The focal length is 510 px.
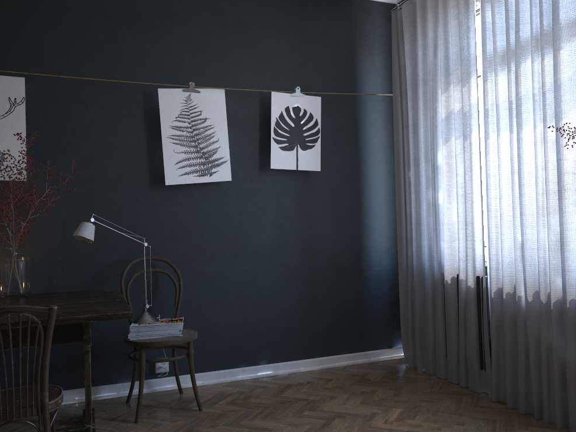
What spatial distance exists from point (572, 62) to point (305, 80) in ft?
6.35

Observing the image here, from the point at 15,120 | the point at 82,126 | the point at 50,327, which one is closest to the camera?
the point at 50,327

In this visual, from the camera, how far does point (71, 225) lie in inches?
132

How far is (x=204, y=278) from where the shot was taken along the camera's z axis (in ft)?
12.0

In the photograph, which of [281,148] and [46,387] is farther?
[281,148]

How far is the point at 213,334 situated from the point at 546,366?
213cm

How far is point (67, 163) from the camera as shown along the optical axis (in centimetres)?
337

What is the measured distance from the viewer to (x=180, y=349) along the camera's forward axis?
11.8 feet

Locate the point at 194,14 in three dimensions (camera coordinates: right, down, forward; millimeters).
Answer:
(-670, -1448, 3715)

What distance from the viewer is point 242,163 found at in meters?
3.80

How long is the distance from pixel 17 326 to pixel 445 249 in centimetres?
261

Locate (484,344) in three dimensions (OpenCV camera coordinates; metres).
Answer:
(1.23, 0.81, 3.22)

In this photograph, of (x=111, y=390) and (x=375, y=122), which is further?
(x=375, y=122)

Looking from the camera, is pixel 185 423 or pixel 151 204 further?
pixel 151 204

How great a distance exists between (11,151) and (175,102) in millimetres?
1066

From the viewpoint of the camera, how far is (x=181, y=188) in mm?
3632

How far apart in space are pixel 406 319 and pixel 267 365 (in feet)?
3.67

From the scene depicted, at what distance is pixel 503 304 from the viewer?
299 cm

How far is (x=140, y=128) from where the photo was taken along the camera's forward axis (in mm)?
3543

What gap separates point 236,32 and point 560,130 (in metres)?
2.36

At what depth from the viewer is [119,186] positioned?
348 cm

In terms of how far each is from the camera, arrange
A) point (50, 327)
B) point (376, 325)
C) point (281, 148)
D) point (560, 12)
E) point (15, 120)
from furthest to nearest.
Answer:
point (376, 325), point (281, 148), point (15, 120), point (560, 12), point (50, 327)

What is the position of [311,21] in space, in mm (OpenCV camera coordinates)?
(187, -1527, 4054)
